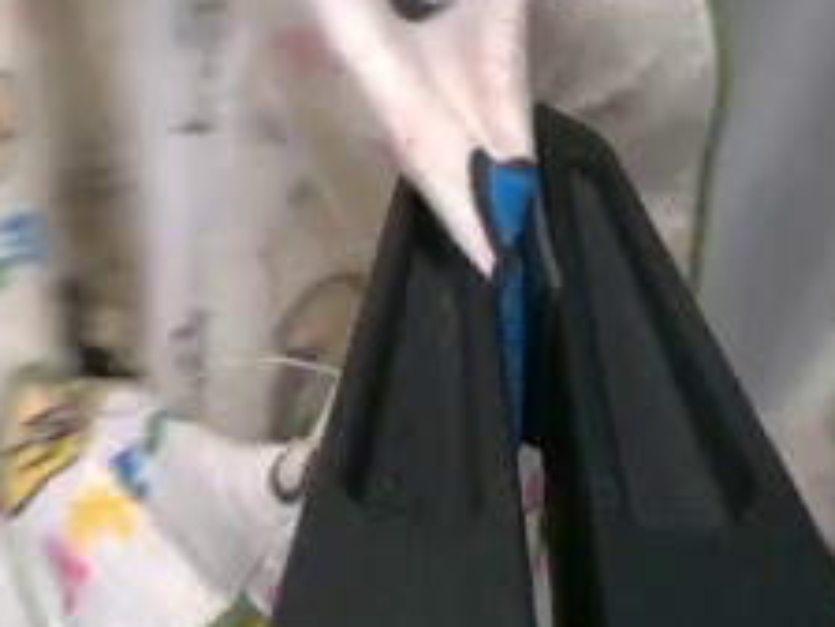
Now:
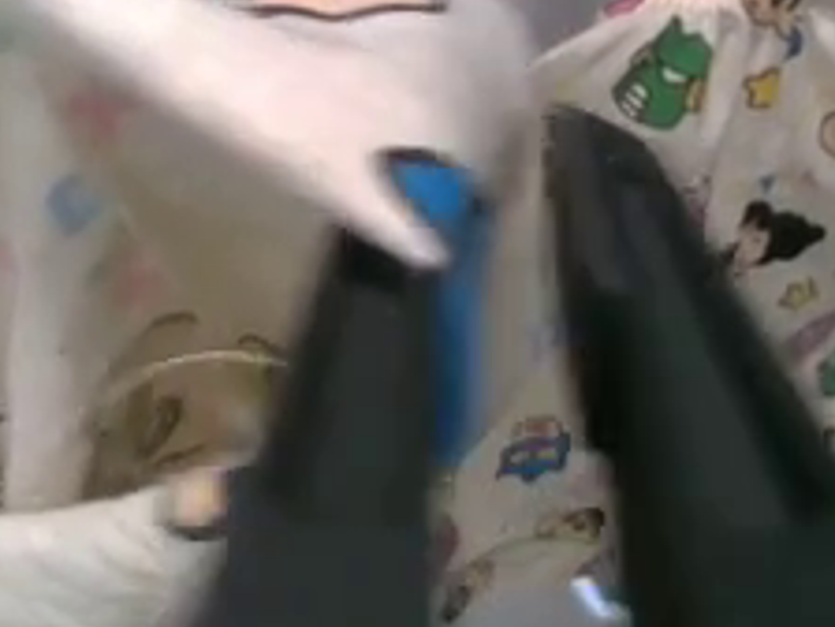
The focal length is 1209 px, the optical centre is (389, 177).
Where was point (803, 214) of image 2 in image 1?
out of view
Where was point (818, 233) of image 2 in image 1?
out of view
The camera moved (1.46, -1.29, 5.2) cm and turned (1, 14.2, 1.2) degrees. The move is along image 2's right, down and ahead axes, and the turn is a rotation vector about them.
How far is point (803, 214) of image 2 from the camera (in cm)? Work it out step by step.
In image 1: out of view, so can't triangulate
Estimated depth ≈ 62.0 cm
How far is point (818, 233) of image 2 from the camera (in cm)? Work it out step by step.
In image 1: out of view, so can't triangulate
Estimated depth ≈ 64.0 cm
